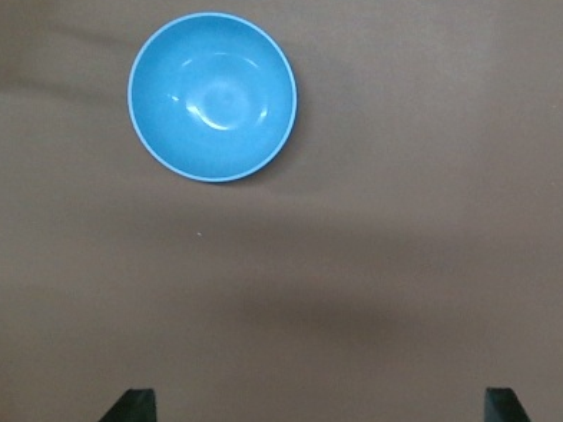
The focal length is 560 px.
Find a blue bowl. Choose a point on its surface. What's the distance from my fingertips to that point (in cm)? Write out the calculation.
Where the fingertips would meet: at (322, 400), depth ~ 16.4 cm
Blue bowl: at (214, 97), depth ~ 48.1 cm
Ahead = object depth - fingertip depth = 48.1 - 16.4 = 31.7 cm
Right of the fingertips ~ -11.3 cm
Down from the fingertips ~ -14.3 cm
Straight-line distance = sqrt(ahead**2 + right**2 + down**2) = sqrt(31.7**2 + (-11.3)**2 + (-14.3)**2) = 36.6 cm
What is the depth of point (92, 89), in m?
0.490
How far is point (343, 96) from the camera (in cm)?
49.8
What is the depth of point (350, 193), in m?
0.510
